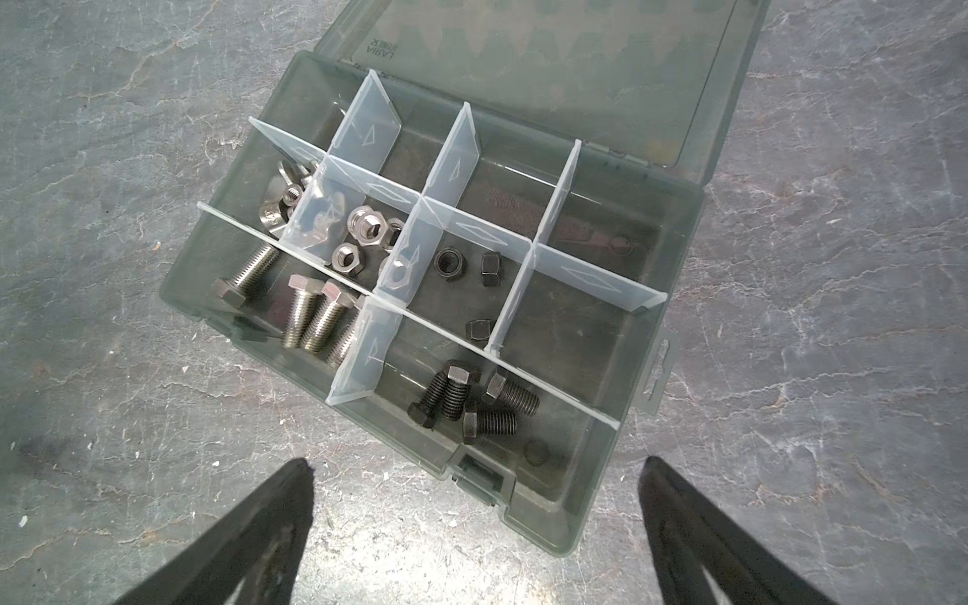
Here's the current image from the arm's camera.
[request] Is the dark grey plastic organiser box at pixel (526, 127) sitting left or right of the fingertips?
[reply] Right.
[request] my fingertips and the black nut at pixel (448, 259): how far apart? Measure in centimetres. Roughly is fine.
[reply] ~17 centimetres.
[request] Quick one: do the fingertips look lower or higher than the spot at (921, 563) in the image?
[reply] Higher.
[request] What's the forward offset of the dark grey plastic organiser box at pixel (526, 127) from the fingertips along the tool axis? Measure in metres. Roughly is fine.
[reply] ~0.17 metres.
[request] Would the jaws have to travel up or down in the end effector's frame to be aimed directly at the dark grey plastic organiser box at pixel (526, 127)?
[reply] Up.
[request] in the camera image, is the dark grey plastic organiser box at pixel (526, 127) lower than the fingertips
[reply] No.
